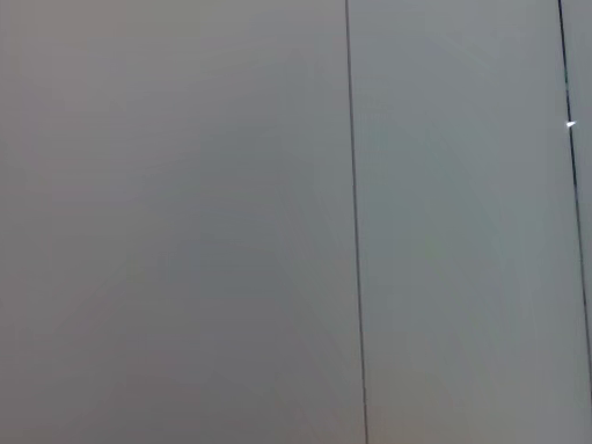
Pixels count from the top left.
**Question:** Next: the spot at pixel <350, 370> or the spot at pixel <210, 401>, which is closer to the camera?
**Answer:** The spot at pixel <210, 401>.

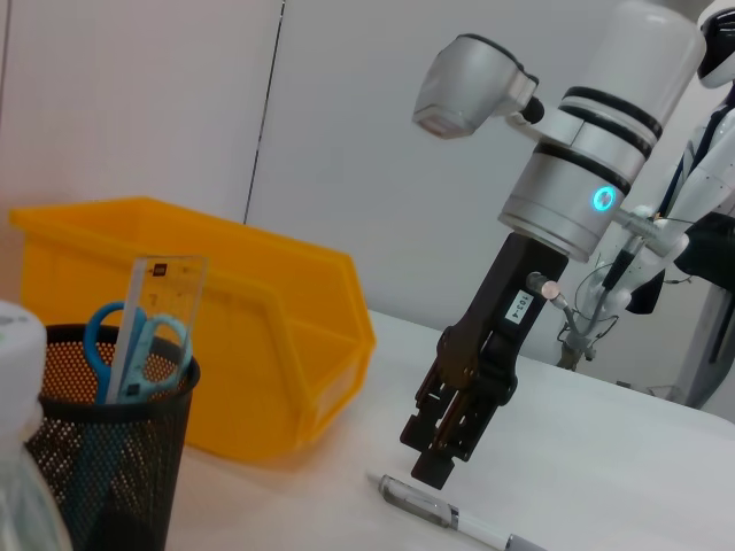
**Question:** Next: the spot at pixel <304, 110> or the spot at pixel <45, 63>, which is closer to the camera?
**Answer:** The spot at pixel <45, 63>.

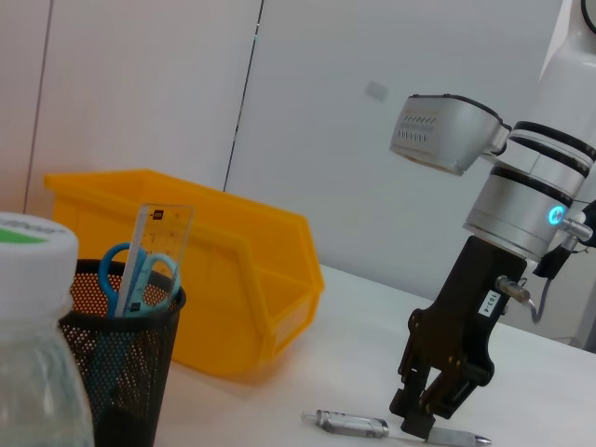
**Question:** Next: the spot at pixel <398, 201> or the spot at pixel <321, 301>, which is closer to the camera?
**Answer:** The spot at pixel <321, 301>.

